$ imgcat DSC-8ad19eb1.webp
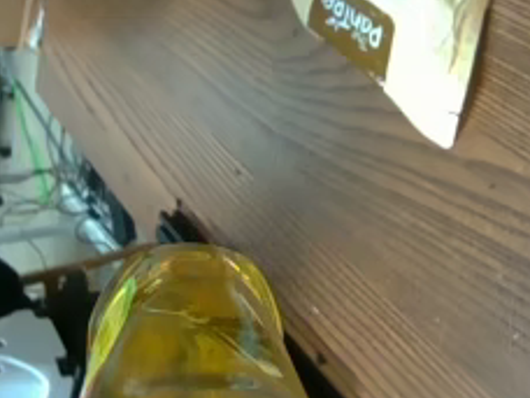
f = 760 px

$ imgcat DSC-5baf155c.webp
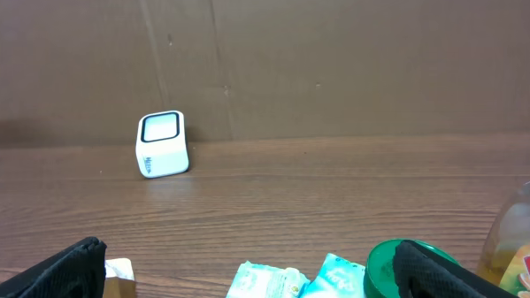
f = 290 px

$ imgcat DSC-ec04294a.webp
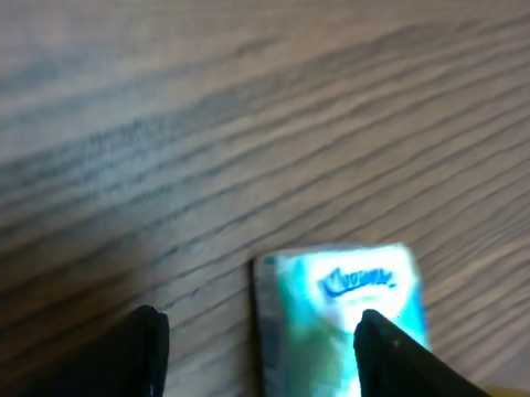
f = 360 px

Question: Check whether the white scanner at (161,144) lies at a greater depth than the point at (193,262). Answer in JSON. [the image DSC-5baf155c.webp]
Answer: {"estimate": true}

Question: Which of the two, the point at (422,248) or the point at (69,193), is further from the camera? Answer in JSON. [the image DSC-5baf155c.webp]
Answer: {"estimate": "point at (69,193)"}

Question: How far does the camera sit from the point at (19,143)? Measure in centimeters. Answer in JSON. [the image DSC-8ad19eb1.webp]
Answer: {"estimate_cm": 348.6}

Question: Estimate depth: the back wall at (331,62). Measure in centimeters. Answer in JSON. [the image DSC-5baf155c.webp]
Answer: {"estimate_cm": 55.7}

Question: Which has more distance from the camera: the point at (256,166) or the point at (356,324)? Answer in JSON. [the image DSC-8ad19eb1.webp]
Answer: {"estimate": "point at (256,166)"}

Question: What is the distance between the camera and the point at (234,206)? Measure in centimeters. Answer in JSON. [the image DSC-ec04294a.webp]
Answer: {"estimate_cm": 12.3}

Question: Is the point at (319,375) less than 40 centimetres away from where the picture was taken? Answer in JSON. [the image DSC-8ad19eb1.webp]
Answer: {"estimate": false}

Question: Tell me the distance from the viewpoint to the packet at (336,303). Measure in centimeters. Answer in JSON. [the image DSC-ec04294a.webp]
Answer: {"estimate_cm": 10.6}

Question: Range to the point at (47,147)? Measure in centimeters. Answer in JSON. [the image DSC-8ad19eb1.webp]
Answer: {"estimate_cm": 342.5}

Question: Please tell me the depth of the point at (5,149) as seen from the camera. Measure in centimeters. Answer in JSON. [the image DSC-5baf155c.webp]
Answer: {"estimate_cm": 73.5}

